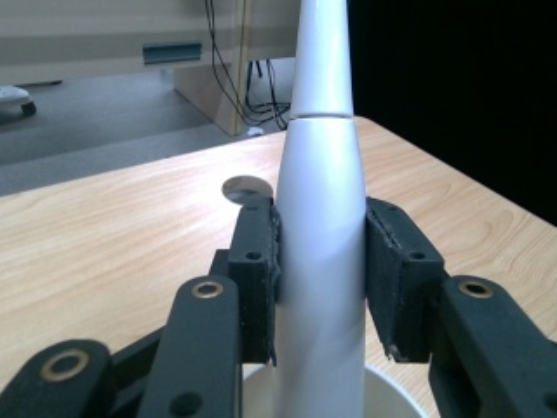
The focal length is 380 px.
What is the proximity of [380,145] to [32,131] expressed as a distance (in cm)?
154.5

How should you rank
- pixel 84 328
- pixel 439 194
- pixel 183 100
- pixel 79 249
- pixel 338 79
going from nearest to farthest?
pixel 338 79 < pixel 84 328 < pixel 79 249 < pixel 439 194 < pixel 183 100

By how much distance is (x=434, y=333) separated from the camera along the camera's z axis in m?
0.07

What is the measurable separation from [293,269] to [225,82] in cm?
158.9

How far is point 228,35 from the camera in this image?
4.751 feet

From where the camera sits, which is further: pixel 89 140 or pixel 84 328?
pixel 89 140

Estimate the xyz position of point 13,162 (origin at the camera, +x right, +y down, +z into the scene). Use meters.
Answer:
(-0.947, -0.165, 1.338)

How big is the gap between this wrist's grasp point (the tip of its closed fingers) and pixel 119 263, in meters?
0.21

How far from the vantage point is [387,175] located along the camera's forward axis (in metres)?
0.42

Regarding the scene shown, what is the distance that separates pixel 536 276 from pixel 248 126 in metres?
1.49

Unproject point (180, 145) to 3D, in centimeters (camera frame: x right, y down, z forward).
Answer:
(-41.0, -26.5, 157.7)

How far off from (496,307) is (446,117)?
2.495 ft

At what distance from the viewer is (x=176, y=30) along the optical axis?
51.67 inches

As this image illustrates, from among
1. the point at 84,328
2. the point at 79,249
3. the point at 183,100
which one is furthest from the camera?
the point at 183,100

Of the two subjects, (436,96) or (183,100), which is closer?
(436,96)

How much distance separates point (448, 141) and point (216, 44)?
3.343ft

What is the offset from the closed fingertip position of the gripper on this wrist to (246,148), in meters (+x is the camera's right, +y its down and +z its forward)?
(-0.046, -0.070, 0.315)

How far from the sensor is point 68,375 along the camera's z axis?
5.4cm

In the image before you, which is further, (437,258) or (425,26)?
(425,26)

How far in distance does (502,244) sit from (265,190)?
8.99 inches

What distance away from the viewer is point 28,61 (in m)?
1.09

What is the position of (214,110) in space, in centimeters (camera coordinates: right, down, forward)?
(-29.2, -45.1, 173.4)

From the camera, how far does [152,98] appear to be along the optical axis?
1.88m

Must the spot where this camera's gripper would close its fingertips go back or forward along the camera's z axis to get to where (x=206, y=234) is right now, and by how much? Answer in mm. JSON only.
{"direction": "forward", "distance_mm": 199}

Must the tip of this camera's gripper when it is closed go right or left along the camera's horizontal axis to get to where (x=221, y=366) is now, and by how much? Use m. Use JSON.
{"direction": "left", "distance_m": 0.018}

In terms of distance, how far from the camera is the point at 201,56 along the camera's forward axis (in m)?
1.42

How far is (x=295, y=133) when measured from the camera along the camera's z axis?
3.83 inches
